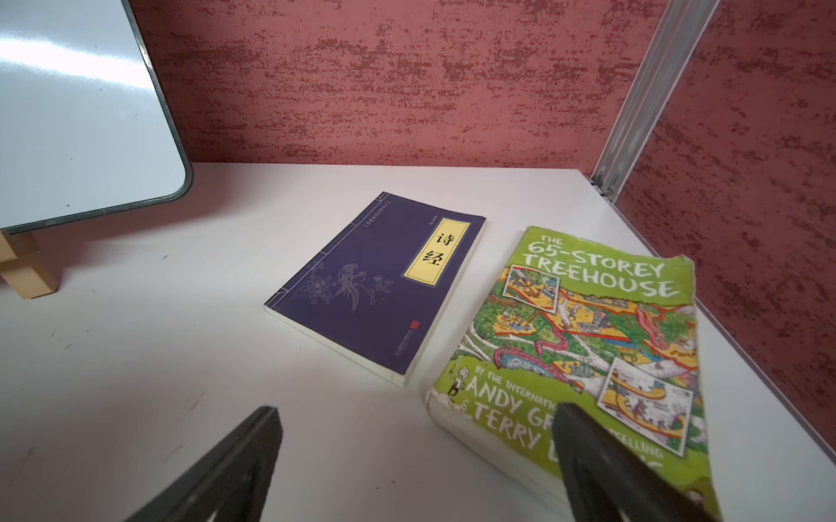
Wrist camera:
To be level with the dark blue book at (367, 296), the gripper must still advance 140 mm.
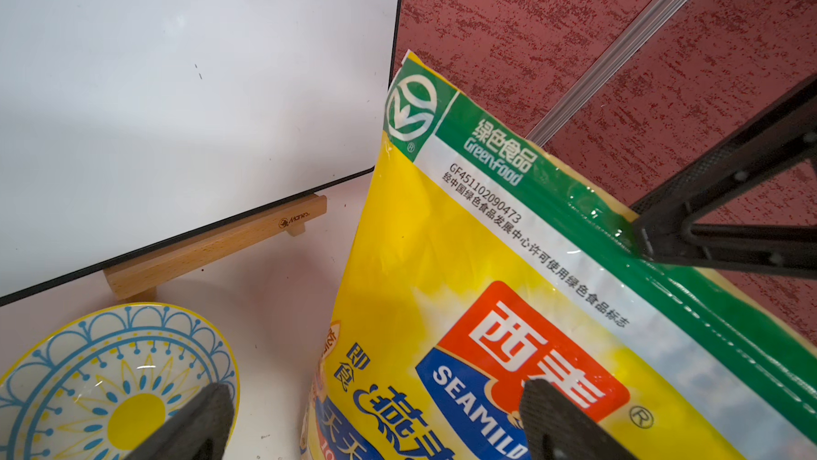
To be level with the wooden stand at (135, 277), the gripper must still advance 113 mm.
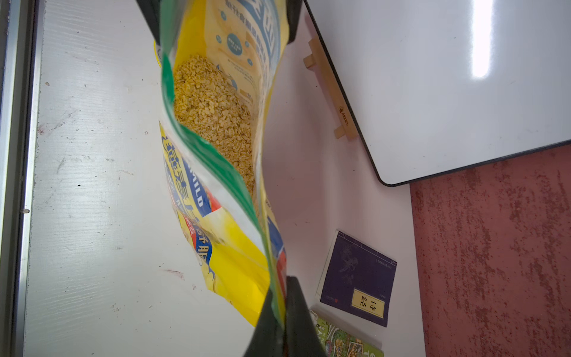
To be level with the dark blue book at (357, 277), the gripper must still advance 225 mm.
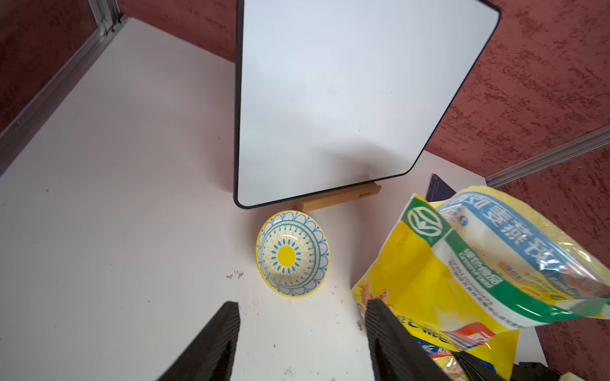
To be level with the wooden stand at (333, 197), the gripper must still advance 276 mm.
